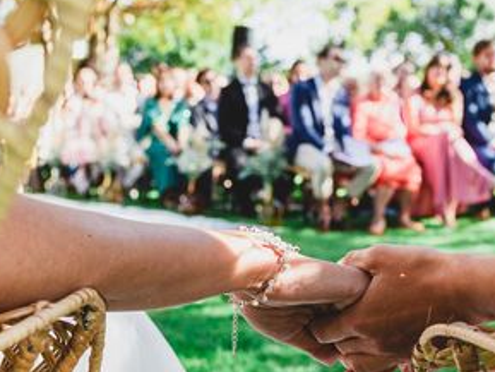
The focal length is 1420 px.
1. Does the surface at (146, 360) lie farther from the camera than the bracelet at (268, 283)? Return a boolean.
true
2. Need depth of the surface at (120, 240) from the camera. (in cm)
approximately 81.3 centimetres
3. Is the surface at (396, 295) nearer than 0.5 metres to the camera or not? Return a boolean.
false
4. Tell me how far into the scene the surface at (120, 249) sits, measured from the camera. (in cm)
approximately 80.9 centimetres
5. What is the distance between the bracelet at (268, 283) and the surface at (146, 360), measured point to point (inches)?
approximately 8.4 inches
